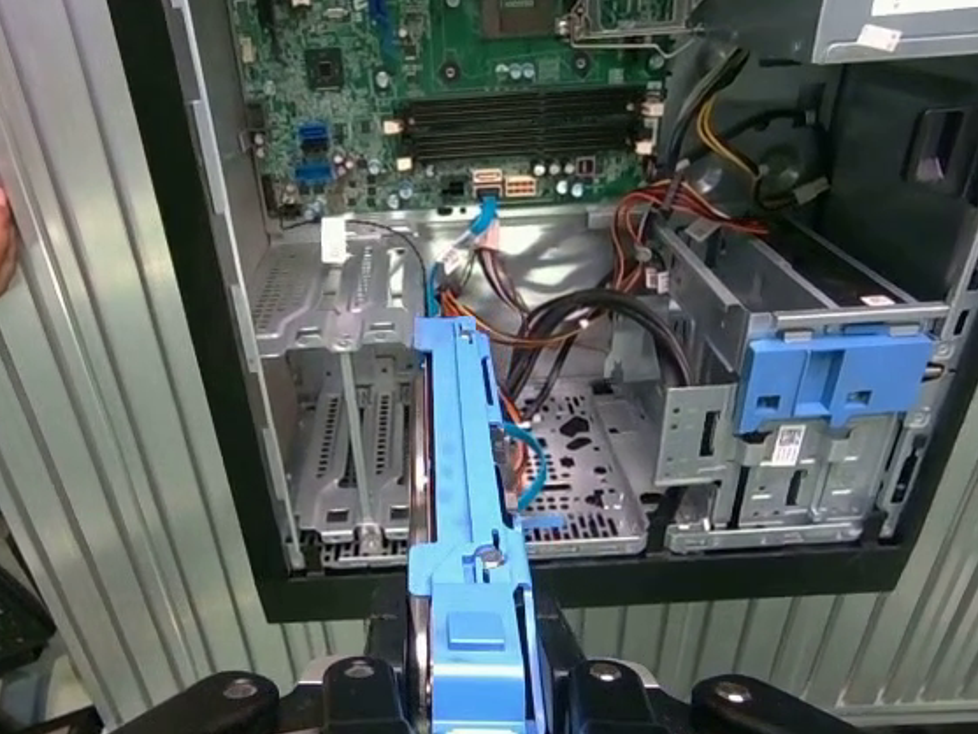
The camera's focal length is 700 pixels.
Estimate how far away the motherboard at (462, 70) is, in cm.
40.4
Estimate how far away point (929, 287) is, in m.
0.321
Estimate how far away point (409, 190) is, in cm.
42.4
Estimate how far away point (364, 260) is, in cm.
41.6
